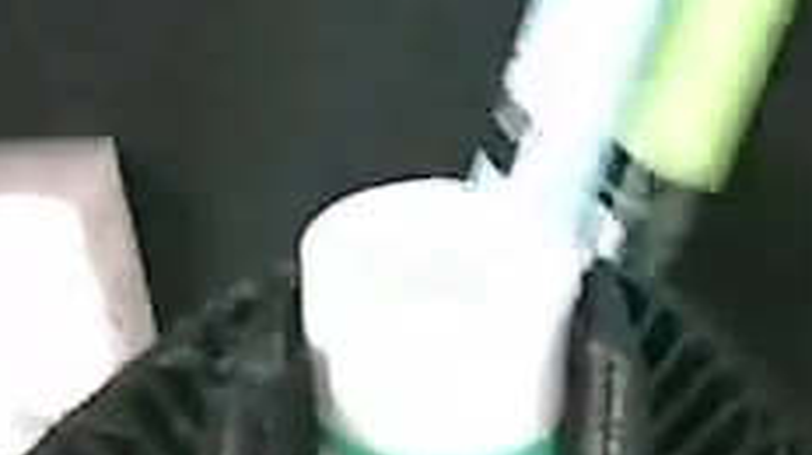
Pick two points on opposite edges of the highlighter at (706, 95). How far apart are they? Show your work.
True span: about 1.1 cm
Endpoints: (650, 73), (755, 114)
Span in the image = sqrt((755 - 650)^2 + (114 - 73)^2) = 113 px
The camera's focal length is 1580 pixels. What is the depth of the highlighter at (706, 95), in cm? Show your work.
Depth = focal length * true span / span in the image = 1580 * 1.1 / 113 = 15.4 cm
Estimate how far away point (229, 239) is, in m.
0.17
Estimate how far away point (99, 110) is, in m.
0.17
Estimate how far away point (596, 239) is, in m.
0.16
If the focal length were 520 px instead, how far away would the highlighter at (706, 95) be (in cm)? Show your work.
Depth = focal length * true span / span in the image = 520 * 1.1 / 113 = 5.1 cm
